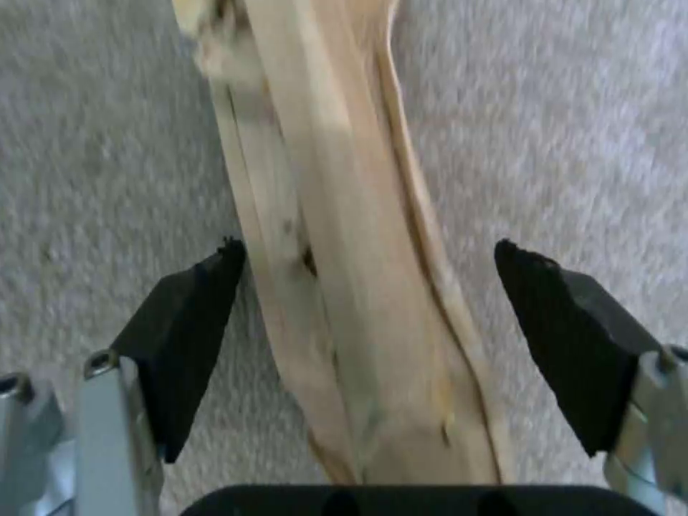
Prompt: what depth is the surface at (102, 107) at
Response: 4.3 inches

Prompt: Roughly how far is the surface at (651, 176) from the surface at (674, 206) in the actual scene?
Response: 0.7 inches

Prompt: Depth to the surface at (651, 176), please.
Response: 6.0 inches

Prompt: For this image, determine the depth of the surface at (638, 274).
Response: 6.1 inches

